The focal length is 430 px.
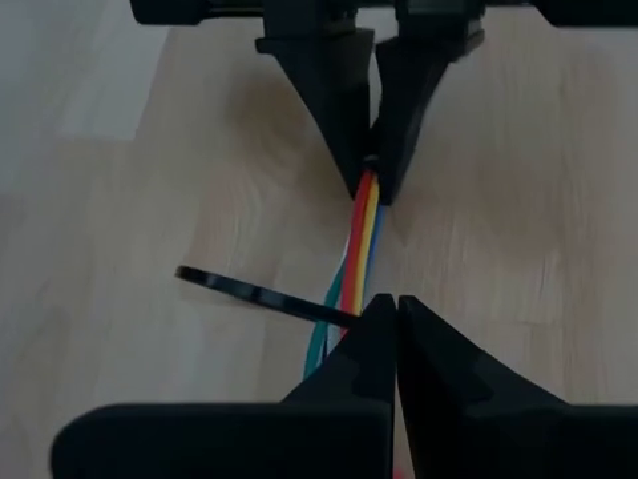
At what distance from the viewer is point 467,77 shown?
224 millimetres

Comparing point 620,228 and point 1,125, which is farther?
point 1,125

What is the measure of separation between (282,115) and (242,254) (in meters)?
0.08

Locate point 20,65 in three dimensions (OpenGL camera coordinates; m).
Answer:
(-0.164, 0.096, -0.250)

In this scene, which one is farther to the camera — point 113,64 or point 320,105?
point 113,64

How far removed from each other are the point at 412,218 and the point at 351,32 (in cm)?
8.7

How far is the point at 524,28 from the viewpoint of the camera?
230mm

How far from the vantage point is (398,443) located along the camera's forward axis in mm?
175

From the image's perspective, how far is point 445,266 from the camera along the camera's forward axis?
199mm

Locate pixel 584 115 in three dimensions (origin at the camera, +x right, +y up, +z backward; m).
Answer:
(0.139, 0.065, -0.215)

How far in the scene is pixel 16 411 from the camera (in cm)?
19.3

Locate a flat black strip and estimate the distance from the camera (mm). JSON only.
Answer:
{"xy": [257, 296], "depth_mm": 201}

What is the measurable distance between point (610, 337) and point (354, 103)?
154 mm

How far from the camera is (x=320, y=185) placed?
0.21 metres

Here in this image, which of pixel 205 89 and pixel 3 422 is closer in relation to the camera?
pixel 3 422

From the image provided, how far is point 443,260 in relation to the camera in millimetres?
200

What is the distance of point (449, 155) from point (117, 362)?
0.602ft

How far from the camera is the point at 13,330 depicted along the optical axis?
0.20 metres
